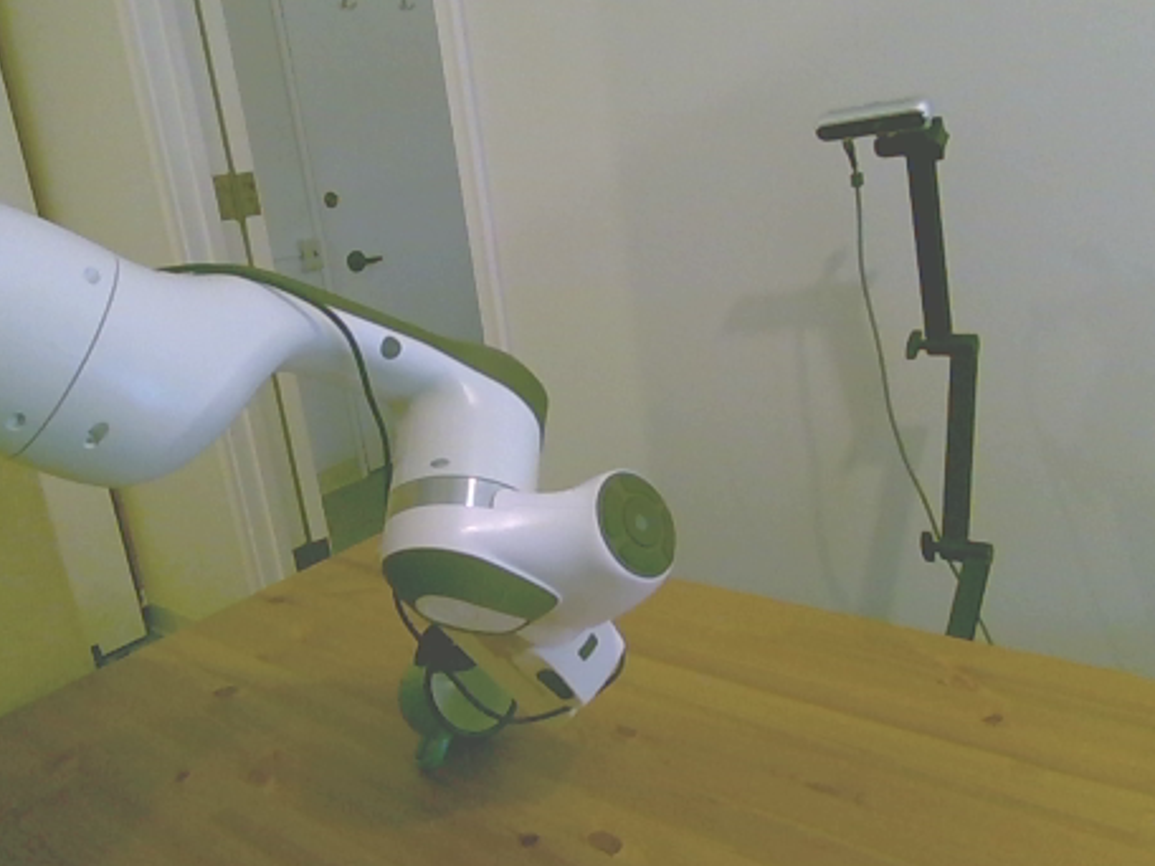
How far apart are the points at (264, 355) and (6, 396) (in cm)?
12.5
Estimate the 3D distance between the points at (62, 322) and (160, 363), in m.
0.045
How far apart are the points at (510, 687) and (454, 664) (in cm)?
6.6
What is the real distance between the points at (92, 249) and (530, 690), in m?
0.465
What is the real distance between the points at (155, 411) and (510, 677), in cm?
40.6
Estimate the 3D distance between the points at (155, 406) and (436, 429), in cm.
20.0
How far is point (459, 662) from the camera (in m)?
0.822
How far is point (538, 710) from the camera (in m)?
0.781
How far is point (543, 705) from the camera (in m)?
0.772
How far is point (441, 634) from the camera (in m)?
0.812
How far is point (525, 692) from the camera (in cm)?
77.6
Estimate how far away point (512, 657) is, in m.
0.711
